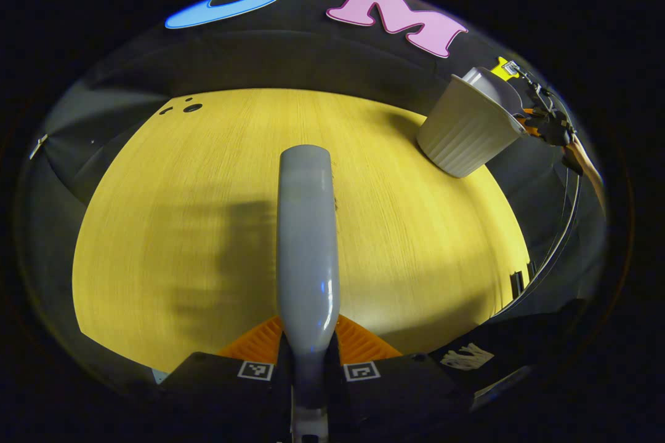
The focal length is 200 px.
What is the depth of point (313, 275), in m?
0.108
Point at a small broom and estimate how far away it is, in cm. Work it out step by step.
Position in the image: (307, 246)
Endpoints: (277, 294), (339, 293)
Size in pixels = √((339 − 277)² + (294 − 293)²) = 62 px
True size ≈ 3.6 cm
Depth = focal length × true size ÷ size in pixels = 200 × 3.6 ÷ 62 = 11.6 cm
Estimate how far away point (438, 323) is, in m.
0.217
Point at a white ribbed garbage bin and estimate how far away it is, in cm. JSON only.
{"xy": [462, 132], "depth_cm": 27.1}
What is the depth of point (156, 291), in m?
0.182
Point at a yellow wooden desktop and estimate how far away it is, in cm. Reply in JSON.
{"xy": [175, 234], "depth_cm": 22.6}
